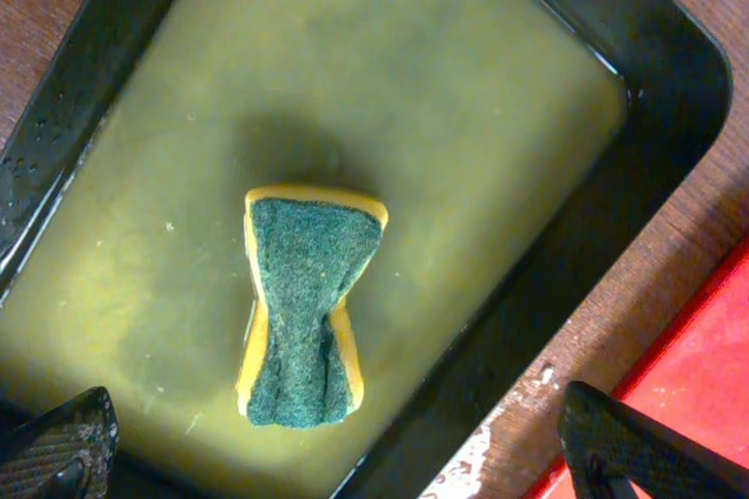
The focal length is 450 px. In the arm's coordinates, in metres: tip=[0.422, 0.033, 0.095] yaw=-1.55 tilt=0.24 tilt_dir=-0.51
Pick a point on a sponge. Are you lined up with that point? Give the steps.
Sponge: pixel (314, 226)
Going straight down, the gripper lands at: (313, 291)
Offset right in the picture ≈ 0.000 m
Offset up in the picture ≈ 0.025 m
Picture right, in the arm's axes = (cos(yaw), sin(yaw)) = (cos(-1.55), sin(-1.55)) = (0.021, -1.000)
Picture up, in the arm's axes = (-sin(yaw), cos(yaw)) = (1.000, 0.021)
Move = offset right · picture right + offset up · picture up = 0.000 · (0.021, -1.000) + 0.025 · (1.000, 0.021) = (0.025, 0.001) m
Goal = tip + move = (0.422, 0.033) + (0.025, 0.001) = (0.447, 0.034) m
Distance to move = √(0.025² + 0.001²) = 0.025 m
Lined up (within 0.02 m)? 0.025 ≥ 0.02, so no
